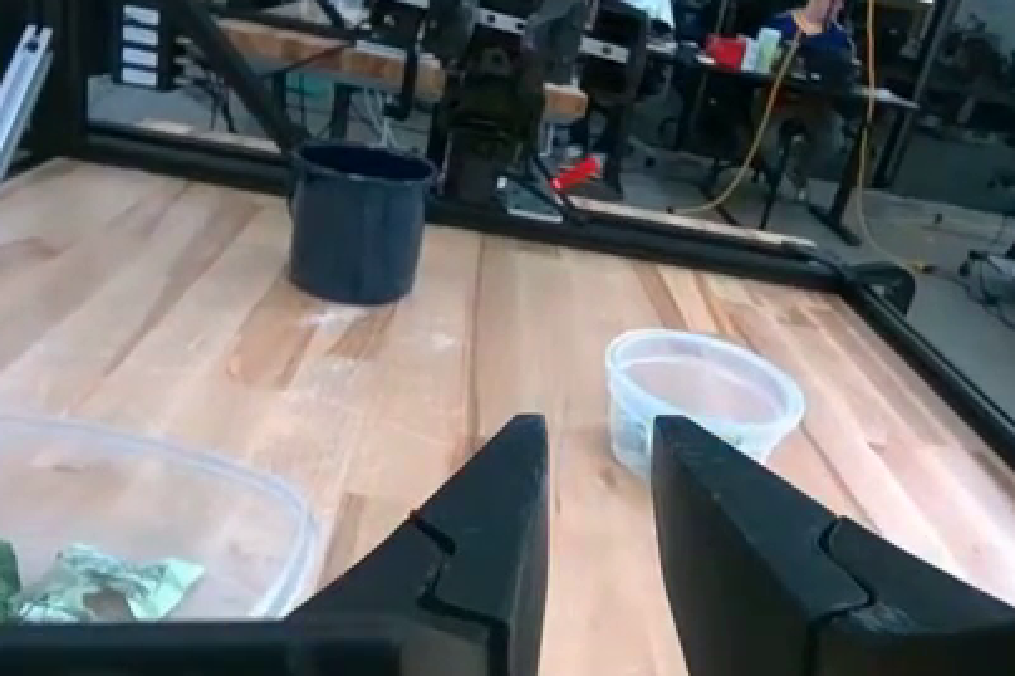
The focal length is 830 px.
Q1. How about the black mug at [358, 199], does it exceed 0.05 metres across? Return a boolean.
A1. true

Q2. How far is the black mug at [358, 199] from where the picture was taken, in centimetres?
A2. 51.9

